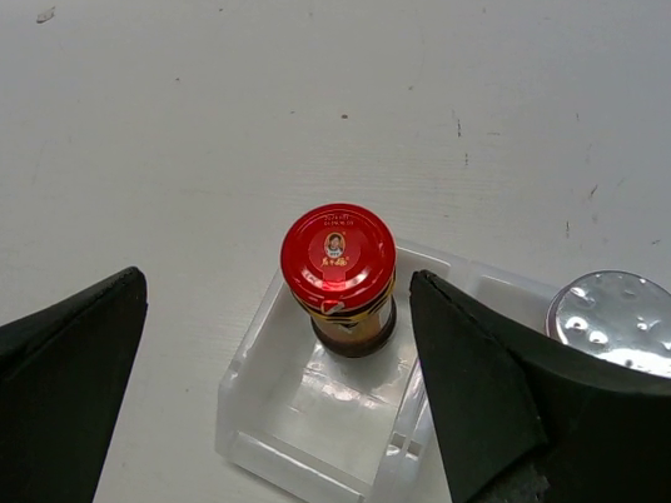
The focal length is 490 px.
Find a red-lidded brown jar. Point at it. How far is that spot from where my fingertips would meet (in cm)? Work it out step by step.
Where the fingertips would meet: at (277, 281), depth ≈ 14.9 cm
Red-lidded brown jar: at (338, 249), depth ≈ 27.8 cm
Ahead = object depth − fingertip depth = 27.8 − 14.9 = 12.9 cm
Right of the fingertips ≈ 2.9 cm
Down from the fingertips ≈ -0.4 cm
Straight-line distance = √(ahead² + right² + down²) = √(12.9² + 2.9² + (-0.4)²) = 13.2 cm
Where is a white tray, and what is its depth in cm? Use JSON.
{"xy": [332, 428], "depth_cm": 36.3}
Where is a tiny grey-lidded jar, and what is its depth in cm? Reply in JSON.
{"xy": [614, 315], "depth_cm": 22.2}
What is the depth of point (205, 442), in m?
0.376
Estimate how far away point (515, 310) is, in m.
0.317
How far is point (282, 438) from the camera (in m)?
0.366
